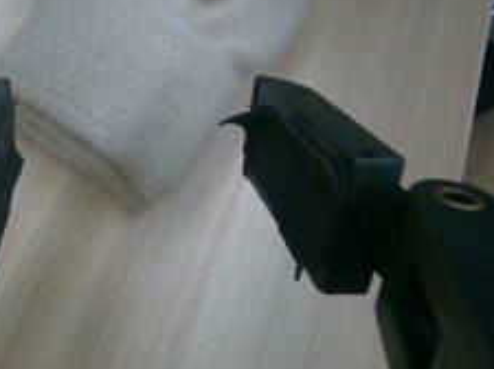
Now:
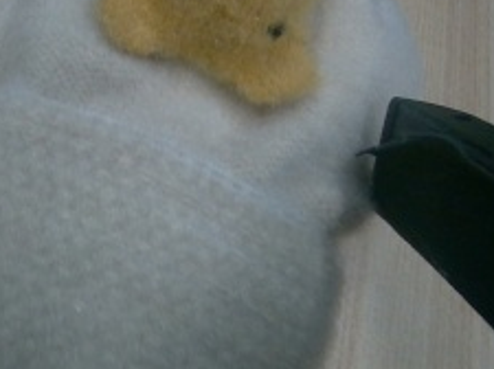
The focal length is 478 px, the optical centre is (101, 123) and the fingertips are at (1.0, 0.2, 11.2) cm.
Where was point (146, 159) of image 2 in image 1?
[141, 9]
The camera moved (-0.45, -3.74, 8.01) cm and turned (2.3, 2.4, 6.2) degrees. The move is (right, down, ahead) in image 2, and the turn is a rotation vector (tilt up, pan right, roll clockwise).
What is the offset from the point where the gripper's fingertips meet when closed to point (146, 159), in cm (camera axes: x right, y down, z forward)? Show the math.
Match in image 1: (141, 9)
Lens distortion: small
Without the rotation = (141, 9) rotated by (-2.3, -2.4, -6.2) degrees = (109, 27)
Shift in y = 27 - 159 = -132 px
Pixels from centre = 27 - 123 = -96 px
Depth = (focal length × move down - pixels from centre × move ahead) / shift = (478 × (-3.74) - (-96) × 8.01) / (-132) = (-1787.72 - (-768.96)) / (-132) = -1018.76 / (-132) = 7.7 cm
Right of the camera = (x - centre x) × depth / focal length = (146 - 101) × 7.7 / 478 = 0.7 cm
Down from the camera = (y - centre y) × depth / focal length = (159 - 123) × 7.7 / 478 = 0.6 cm
Offset = (right, down, depth) - fingertips = (0.7, 0.6, 7.7) - (1.0, 0.2, 11.2) = (-0.3, 0.4, -3.5) cm
If I closed now, would that point be between the fingertips? maybe
